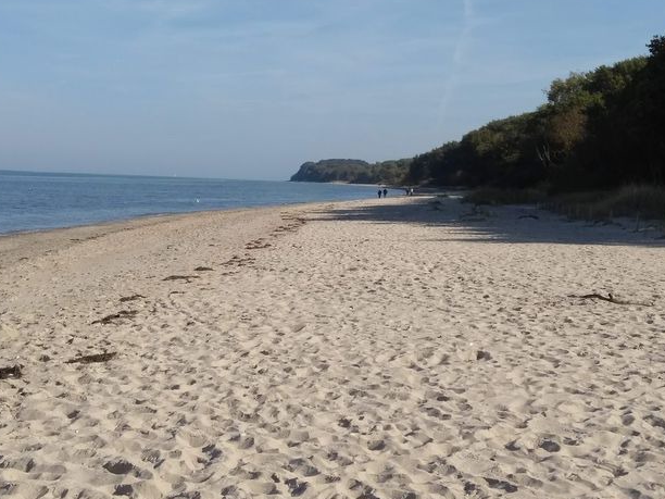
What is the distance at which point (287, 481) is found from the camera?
418cm

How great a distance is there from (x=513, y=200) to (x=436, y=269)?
1360 inches

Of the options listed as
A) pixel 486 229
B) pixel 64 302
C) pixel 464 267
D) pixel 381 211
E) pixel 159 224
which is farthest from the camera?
pixel 381 211

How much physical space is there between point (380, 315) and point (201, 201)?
210 ft

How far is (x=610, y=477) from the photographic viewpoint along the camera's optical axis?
411cm

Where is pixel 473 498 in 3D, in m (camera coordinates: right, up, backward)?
(0.82, -1.45, -3.90)

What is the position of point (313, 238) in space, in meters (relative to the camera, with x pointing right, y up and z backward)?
(-0.62, 0.35, -21.58)

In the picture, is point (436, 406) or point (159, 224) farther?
point (159, 224)

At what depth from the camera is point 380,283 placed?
11722mm

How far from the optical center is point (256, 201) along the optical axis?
7372 cm

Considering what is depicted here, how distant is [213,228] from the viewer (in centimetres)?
2889

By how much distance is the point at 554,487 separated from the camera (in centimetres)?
401

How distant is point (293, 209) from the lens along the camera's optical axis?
4636 cm

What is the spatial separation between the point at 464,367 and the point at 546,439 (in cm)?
179

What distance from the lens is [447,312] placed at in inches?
358

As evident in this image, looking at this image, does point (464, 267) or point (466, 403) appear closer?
point (466, 403)

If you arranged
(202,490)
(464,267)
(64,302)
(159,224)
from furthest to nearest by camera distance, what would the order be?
(159,224) > (464,267) > (64,302) > (202,490)

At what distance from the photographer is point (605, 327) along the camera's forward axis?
26.4ft

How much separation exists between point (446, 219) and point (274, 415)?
27.6 meters

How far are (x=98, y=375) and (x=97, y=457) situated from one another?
6.82ft

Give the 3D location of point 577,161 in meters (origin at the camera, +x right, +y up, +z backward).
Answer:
(14.80, 5.32, -40.25)

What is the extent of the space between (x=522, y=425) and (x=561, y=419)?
0.34 metres

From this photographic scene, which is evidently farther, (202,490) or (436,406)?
(436,406)
